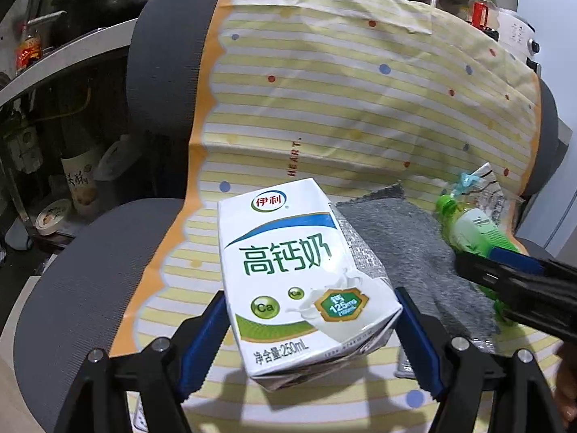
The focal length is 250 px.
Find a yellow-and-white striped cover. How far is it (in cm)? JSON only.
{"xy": [351, 112], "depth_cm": 28.1}
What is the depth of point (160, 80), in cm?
24.7
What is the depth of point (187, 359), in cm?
6.7
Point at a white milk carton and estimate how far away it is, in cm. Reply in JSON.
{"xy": [298, 278], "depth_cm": 10.8}
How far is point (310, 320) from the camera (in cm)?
9.2
